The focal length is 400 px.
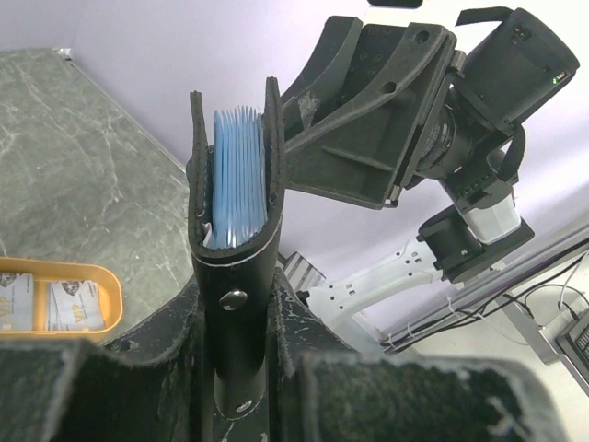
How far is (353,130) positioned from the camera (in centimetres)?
21.2

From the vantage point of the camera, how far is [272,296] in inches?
4.15

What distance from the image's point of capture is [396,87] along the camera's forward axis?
8.10 inches

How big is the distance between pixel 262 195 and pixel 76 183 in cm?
67.2

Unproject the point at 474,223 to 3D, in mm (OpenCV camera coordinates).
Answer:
(214, 3, 492)

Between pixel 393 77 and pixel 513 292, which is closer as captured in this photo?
pixel 393 77

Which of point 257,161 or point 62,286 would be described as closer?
point 257,161

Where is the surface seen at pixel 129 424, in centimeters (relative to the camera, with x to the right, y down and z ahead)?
(-1.5, 1.8, 3.4)

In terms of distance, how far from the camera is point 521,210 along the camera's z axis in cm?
77.6

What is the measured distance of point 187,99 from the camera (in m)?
0.850

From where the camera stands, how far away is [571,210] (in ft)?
2.461

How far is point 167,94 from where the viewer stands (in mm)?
859

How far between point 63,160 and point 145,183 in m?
0.151

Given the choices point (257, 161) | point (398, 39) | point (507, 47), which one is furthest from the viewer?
point (507, 47)

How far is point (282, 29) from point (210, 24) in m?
0.150

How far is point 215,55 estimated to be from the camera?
0.785m

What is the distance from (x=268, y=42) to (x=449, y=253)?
494 mm

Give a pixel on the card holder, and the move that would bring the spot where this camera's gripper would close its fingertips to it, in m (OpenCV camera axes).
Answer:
[235,249], offset (0.006, -0.013, -0.066)
